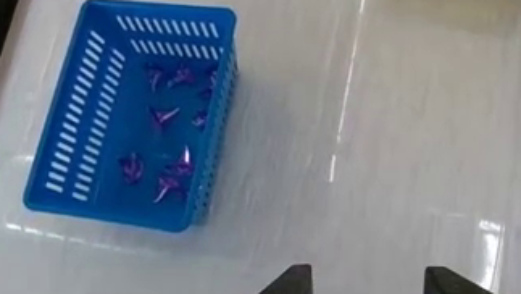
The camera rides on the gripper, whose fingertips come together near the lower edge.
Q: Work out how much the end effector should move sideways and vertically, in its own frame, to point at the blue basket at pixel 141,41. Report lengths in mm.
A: left 148, up 32
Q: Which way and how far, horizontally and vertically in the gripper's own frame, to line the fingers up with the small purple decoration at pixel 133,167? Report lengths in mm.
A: left 151, down 55
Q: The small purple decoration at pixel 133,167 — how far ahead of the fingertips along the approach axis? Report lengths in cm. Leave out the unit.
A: 27.4
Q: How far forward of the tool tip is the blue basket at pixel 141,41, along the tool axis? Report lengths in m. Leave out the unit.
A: 0.312
